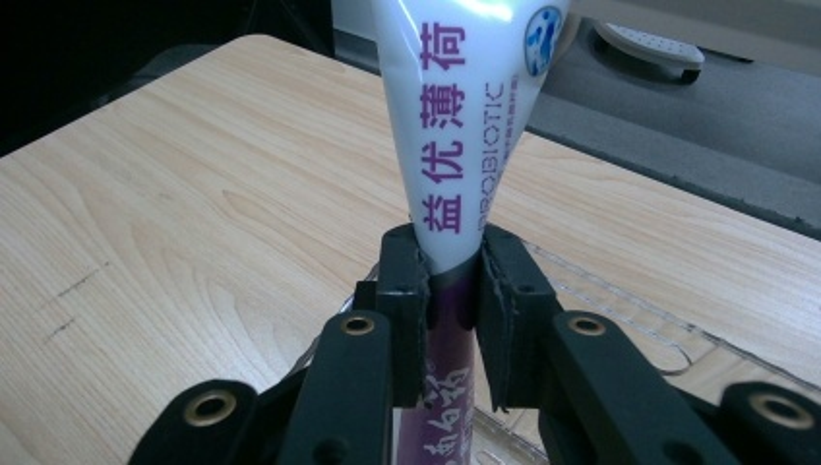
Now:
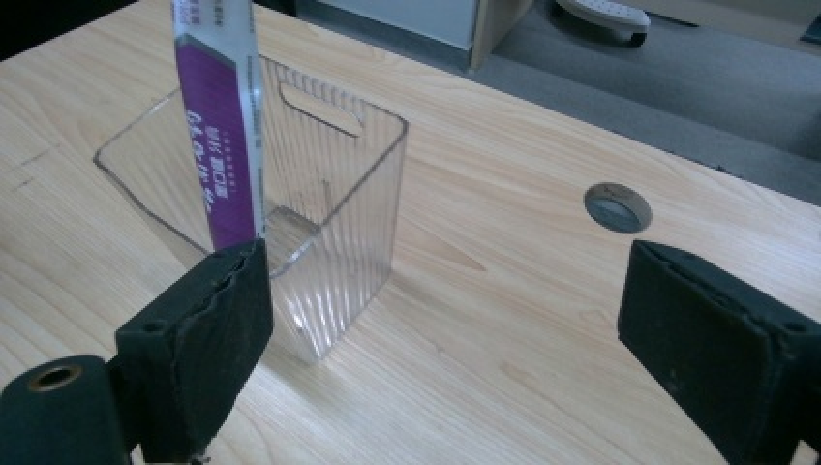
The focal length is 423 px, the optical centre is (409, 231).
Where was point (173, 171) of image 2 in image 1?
hidden
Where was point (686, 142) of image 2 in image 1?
[755, 189]
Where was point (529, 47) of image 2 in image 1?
[575, 84]
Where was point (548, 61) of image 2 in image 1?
[596, 98]
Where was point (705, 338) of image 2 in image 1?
on the gripper
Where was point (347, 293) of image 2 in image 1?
out of view
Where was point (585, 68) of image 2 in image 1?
[636, 107]
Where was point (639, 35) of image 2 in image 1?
[692, 72]
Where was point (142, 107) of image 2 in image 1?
[212, 204]
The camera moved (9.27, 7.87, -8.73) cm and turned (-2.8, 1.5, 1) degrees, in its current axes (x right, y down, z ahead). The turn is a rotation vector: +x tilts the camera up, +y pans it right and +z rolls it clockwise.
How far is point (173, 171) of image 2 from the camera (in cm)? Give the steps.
In image 1: hidden, so can't triangulate
Depth by eye ≈ 20.8 cm
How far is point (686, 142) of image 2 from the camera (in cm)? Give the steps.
In image 1: (755, 189)
Lens distortion: small
Without the rotation = (755, 189) rotated by (2.8, -1.5, -1) degrees = (738, 163)
Parallax in x = 738 − 686 = 52 px
Pixels from centre = 738 − 409 = 329 px
Depth = (focal length × move right − pixels from centre × move ahead) ÷ parallax = (423 × 9.27 − 329 × (-8.73)) ÷ 52 = (3921.21 − (-2872.17)) ÷ 52 = 6793.38 ÷ 52 = 130.6 cm
